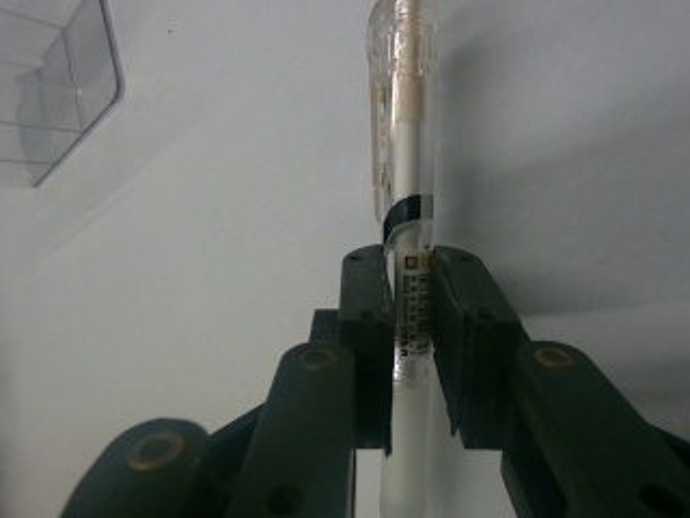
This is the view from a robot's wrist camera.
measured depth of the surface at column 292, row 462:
51 mm.
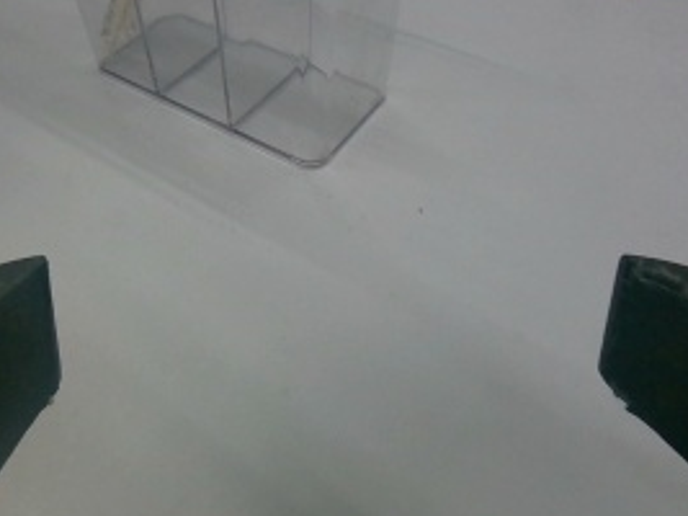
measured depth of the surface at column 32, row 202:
201 mm.
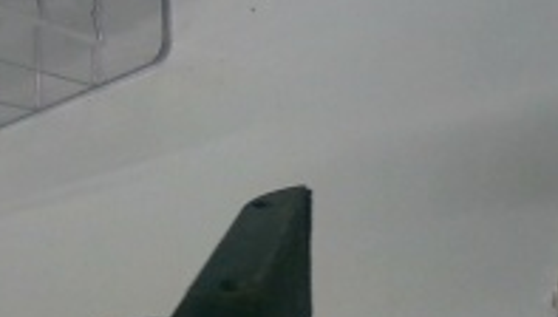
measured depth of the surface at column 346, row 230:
182 mm.
